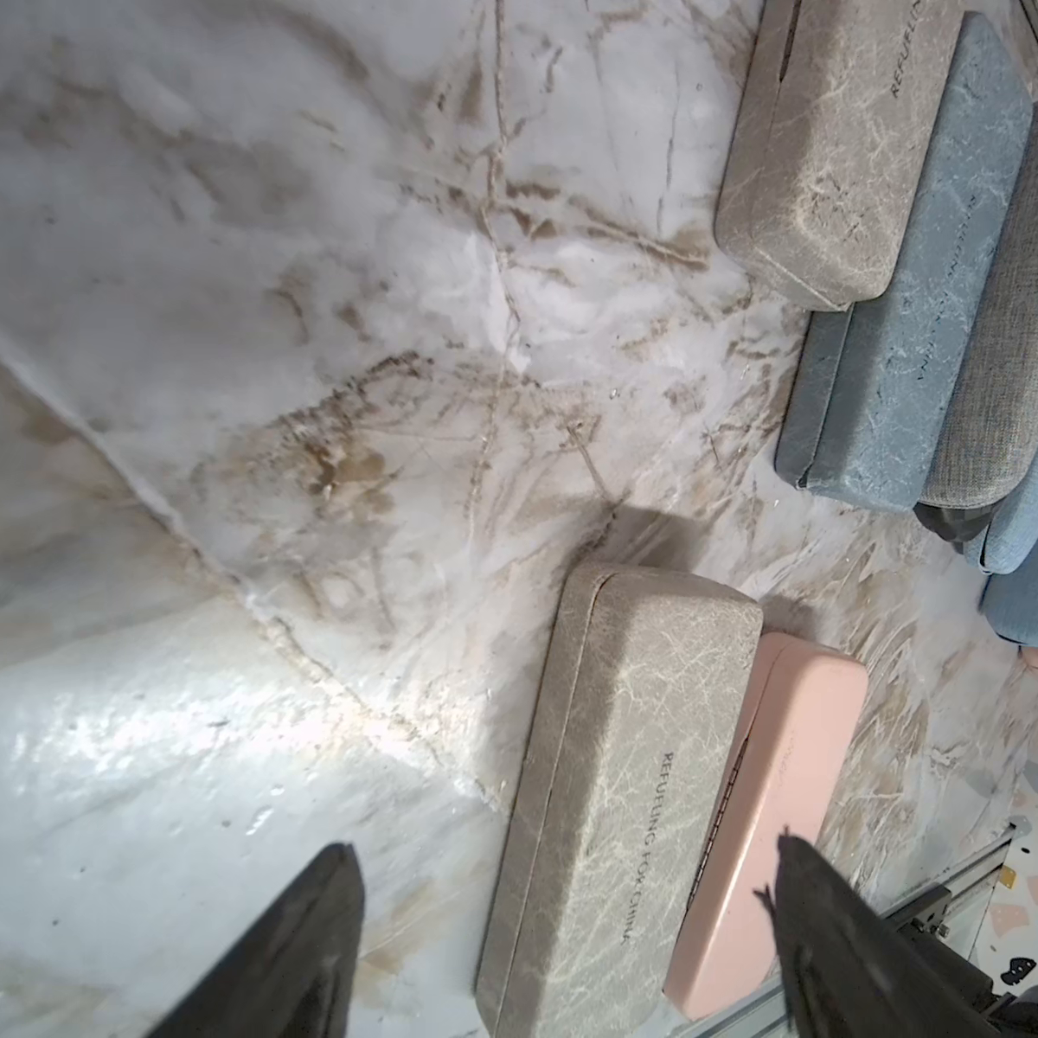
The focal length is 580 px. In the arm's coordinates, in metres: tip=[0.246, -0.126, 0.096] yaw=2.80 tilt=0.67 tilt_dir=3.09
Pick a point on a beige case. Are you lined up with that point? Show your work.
Beige case: pixel (610, 791)
Where the gripper would land if lowered vertically: (382, 664)
Gap right in the image ≈ 0.053 m
Gap up in the image ≈ -0.042 m
Image right, in the arm's axes = (cos(yaw), sin(yaw)) = (cos(2.80), sin(2.80)) = (-0.942, 0.335)
Image up, in the arm's axes = (-sin(yaw), cos(yaw)) = (-0.335, -0.942)
Move = gap right × image right + gap up × image up = 0.053 × (-0.942, 0.335) + (-0.042) × (-0.335, -0.942) = (-0.036, 0.057) m
Target = tip + move = (0.246, -0.126) + (-0.036, 0.057) = (0.210, -0.069) m
Length of the move = √((-0.036)² + 0.057²) = 0.067 m
Lined up (within 0.02 m)? 0.067 ≥ 0.02, so no
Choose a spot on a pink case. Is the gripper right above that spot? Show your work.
Pink case: pixel (771, 808)
Where the gripper would land if lowered vertically: (382, 664)
Gap right in the image ≈ 0.144 m
Gap up in the image ≈ -0.095 m
Image right, in the arm's axes = (cos(yaw), sin(yaw)) = (cos(2.80), sin(2.80)) = (-0.942, 0.335)
Image up, in the arm's axes = (-sin(yaw), cos(yaw)) = (-0.335, -0.942)
Move = gap right × image right + gap up × image up = 0.144 × (-0.942, 0.335) + (-0.095) × (-0.335, -0.942) = (-0.104, 0.138) m
Target = tip + move = (0.246, -0.126) + (-0.104, 0.138) = (0.142, 0.012) m
Length of the move = √((-0.104)² + 0.138²) = 0.173 m
Lined up (within 0.02 m)? 0.173 ≥ 0.02, so no
